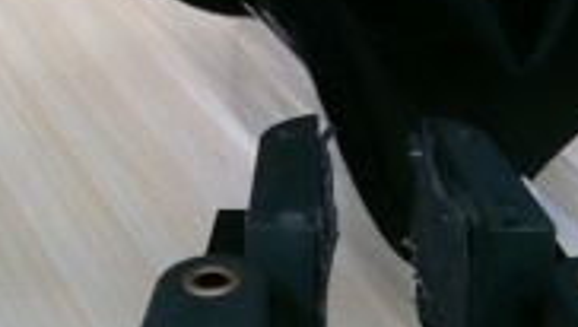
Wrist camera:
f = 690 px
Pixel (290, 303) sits 3.0 inches from the camera.
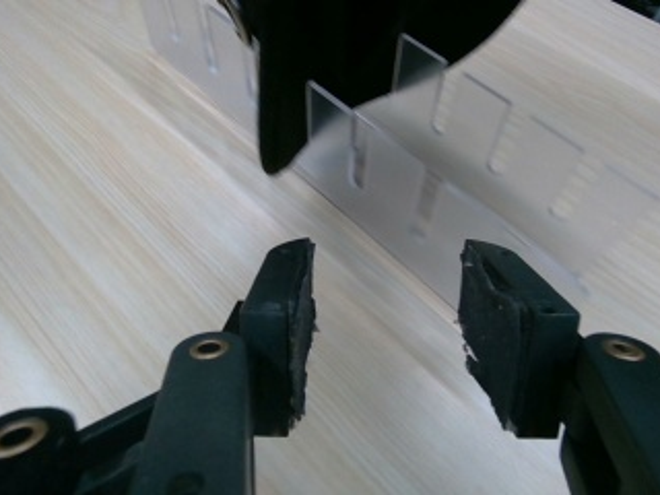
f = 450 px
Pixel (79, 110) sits 10.7 inches from the camera.
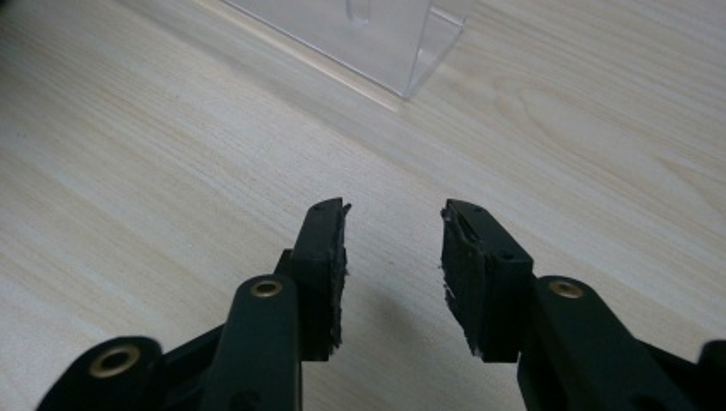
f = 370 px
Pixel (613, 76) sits 7.6 inches from the camera.
